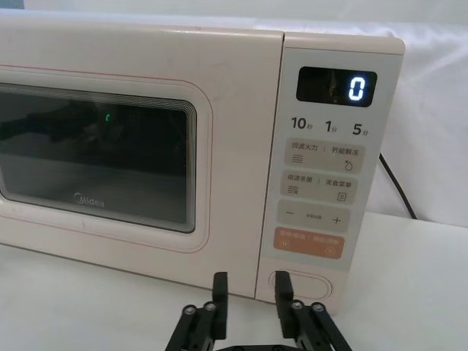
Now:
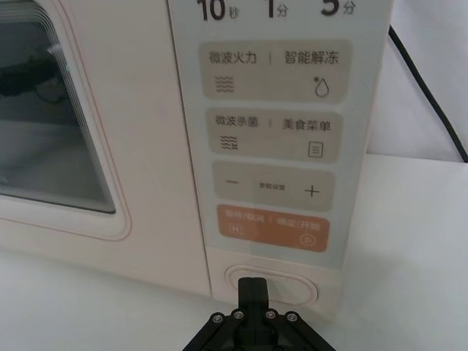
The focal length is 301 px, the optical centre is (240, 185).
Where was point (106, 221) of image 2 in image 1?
[184, 238]
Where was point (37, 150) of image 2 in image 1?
[146, 184]
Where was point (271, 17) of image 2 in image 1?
[328, 131]
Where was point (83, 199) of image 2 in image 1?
[169, 221]
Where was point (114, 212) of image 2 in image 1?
[192, 231]
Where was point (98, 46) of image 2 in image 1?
[226, 130]
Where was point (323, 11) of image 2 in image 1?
[353, 132]
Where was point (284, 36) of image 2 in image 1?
[333, 140]
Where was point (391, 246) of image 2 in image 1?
[368, 272]
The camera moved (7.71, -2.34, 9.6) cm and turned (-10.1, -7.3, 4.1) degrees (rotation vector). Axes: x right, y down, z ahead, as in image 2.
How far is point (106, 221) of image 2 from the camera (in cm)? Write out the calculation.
Match in image 1: (184, 238)
Lens distortion: small
Corrected for the turn = (184, 238) rotated by (10.1, 7.3, -4.1) degrees = (226, 186)
Parallax in x = 226 − 106 = 120 px
Pixels from centre = 226 − 240 = -14 px
Depth = (focal length × move right − pixels from centre × move ahead) / parallax = (301 × 7.71 − (-14) × 9.6) / 120 = (2320.71 − (-134.4)) / 120 = 2455.11 / 120 = 20.5 cm
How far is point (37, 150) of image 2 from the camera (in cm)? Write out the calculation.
Match in image 1: (146, 184)
Lens distortion: small
Corrected for the turn = (146, 184) rotated by (10.1, 7.3, -4.1) degrees = (184, 137)
Parallax in x = 184 − 37 = 147 px
Pixels from centre = 184 − 240 = -56 px
Depth = (focal length × move right − pixels from centre × move ahead) / parallax = (301 × 7.71 − (-56) × 9.6) / 147 = (2320.71 − (-537.6)) / 147 = 2858.31 / 147 = 19.4 cm
